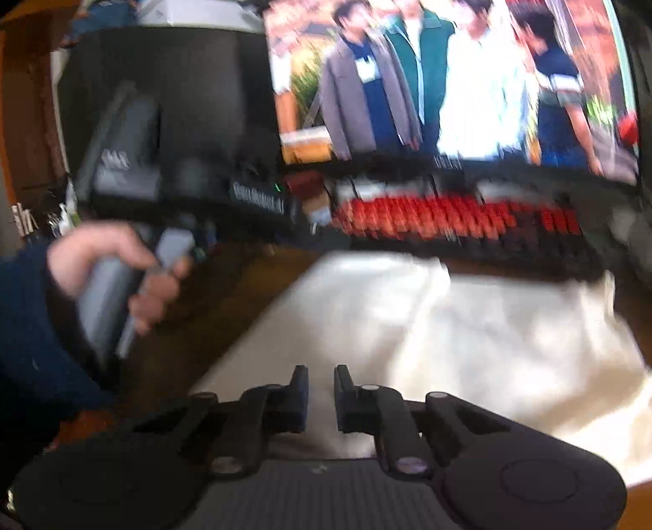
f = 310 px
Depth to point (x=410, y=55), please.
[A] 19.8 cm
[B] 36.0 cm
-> [B]
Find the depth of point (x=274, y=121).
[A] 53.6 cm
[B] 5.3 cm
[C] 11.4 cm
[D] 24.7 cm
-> [A]
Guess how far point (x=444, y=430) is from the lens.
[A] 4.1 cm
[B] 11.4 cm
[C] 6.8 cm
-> [C]
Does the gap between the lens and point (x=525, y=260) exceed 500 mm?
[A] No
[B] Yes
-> [A]
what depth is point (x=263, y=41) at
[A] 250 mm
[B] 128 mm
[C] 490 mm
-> [C]
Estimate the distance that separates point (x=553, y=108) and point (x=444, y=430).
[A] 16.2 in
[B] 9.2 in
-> [A]
